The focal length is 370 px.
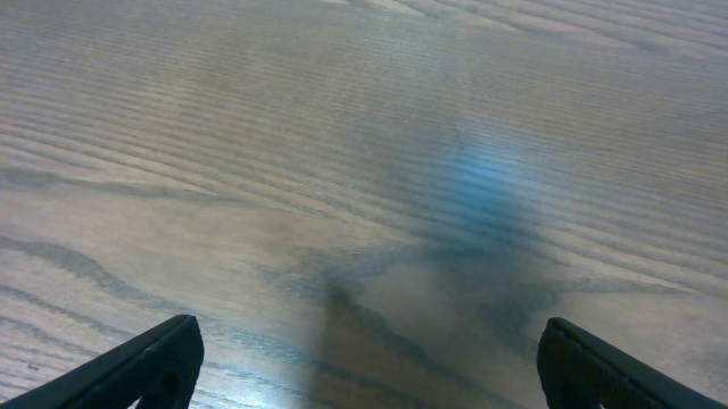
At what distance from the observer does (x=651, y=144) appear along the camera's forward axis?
0.234 metres

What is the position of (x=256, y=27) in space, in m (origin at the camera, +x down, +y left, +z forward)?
(-0.134, 0.083, 0.276)

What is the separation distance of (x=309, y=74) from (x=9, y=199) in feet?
0.645

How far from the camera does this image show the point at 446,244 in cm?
20.5

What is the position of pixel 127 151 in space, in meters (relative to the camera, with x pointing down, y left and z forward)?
(-0.034, 0.150, 0.230)

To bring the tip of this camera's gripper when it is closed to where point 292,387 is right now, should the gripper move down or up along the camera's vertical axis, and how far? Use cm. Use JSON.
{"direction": "down", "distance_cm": 5.3}

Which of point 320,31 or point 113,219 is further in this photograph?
point 320,31

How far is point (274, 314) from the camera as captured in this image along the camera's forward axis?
0.619ft

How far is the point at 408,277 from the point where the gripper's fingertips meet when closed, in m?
0.104

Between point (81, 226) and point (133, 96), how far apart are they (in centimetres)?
9.5

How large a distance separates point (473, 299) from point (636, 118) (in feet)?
0.559

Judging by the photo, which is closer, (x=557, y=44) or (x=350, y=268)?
(x=350, y=268)

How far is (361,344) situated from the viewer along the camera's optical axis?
0.183m

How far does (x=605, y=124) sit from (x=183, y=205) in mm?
270

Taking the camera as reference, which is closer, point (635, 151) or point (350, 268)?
point (350, 268)

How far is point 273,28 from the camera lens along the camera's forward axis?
275 mm

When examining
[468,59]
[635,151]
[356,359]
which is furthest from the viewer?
[468,59]

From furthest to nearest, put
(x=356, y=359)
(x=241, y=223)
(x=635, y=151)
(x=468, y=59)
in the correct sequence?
(x=468, y=59), (x=635, y=151), (x=241, y=223), (x=356, y=359)

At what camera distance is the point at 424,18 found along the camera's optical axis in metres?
0.281

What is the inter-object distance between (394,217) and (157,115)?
0.170 meters

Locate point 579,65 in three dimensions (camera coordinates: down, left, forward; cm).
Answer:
(-10.1, -15.2, 26.2)

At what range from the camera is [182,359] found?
0.088 meters

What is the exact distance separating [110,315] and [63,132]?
0.131 m

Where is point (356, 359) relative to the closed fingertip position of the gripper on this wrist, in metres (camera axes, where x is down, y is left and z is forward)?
(0.041, 0.004, 0.084)

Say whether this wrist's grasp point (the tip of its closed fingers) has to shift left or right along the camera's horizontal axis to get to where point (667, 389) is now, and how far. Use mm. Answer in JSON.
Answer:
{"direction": "right", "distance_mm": 49}

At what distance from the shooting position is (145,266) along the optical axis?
199mm

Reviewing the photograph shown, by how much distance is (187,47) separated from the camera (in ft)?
0.878
